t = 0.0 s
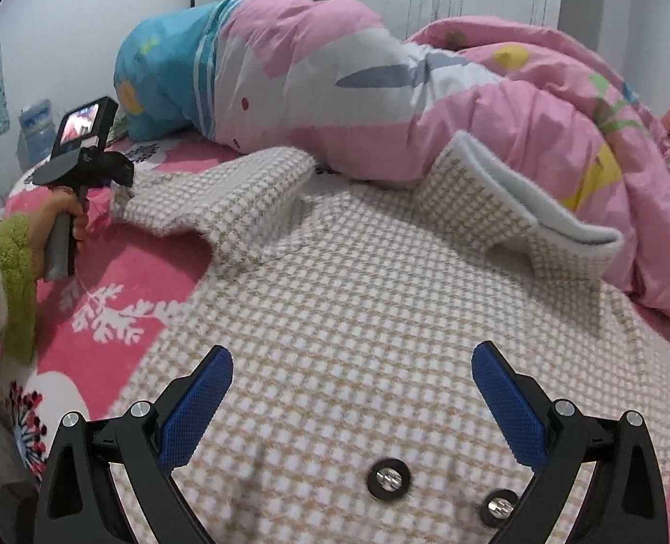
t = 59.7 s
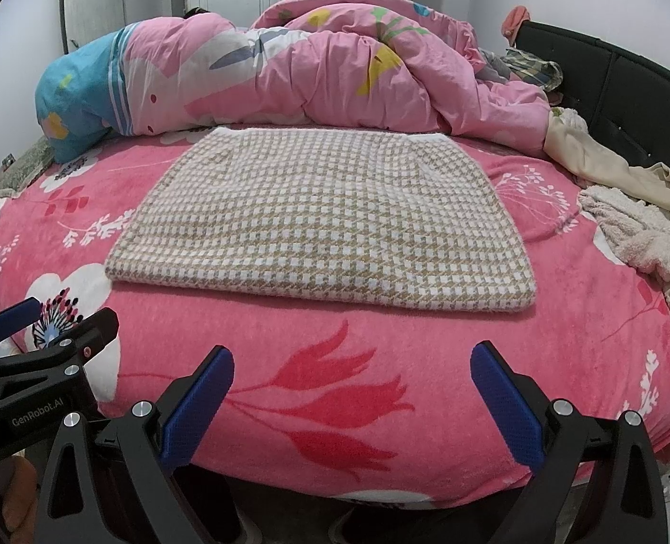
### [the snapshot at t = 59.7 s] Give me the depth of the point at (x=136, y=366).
0.219 metres

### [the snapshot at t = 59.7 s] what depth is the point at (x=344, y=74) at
0.458 metres

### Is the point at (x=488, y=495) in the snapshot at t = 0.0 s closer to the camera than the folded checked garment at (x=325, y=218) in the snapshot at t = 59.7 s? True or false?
true

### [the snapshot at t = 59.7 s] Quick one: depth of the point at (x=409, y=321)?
0.250 metres

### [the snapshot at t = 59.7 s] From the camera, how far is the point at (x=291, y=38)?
0.441 metres

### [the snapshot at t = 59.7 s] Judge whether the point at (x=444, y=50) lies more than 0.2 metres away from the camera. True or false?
true

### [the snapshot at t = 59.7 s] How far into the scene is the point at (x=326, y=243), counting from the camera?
0.262 metres

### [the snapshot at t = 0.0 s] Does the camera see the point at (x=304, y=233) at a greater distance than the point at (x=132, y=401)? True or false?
true

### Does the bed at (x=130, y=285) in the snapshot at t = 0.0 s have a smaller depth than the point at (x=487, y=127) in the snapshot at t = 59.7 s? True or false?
true

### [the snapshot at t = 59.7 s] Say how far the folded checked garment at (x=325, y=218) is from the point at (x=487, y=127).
0.422 metres

